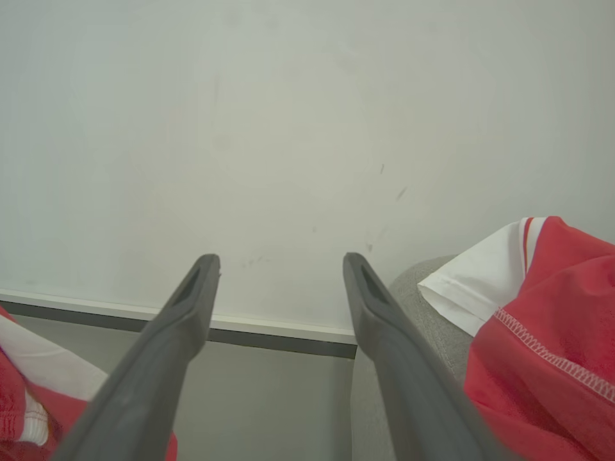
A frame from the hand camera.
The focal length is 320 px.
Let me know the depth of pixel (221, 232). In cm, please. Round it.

50

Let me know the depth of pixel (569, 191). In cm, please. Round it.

43

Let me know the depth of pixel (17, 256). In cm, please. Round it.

56

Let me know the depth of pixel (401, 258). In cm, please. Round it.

49

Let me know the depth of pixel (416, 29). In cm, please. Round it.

37

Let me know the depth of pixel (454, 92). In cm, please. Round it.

39

